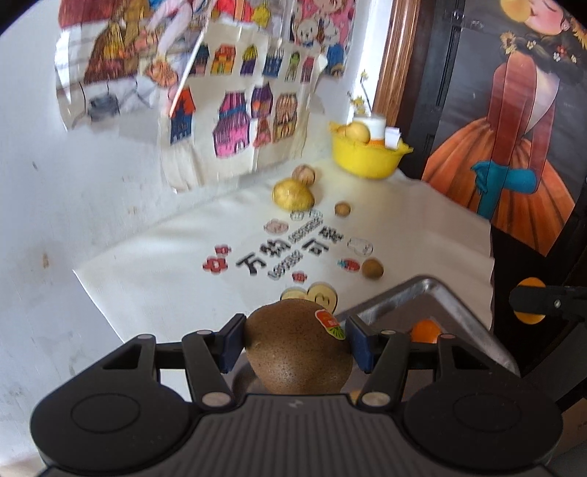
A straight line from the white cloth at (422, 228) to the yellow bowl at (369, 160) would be 20.2 centimeters long.
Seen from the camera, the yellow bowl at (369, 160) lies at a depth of 58.1 centimeters.
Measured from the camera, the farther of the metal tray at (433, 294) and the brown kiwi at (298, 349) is the metal tray.
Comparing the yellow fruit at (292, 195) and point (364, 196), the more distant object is point (364, 196).
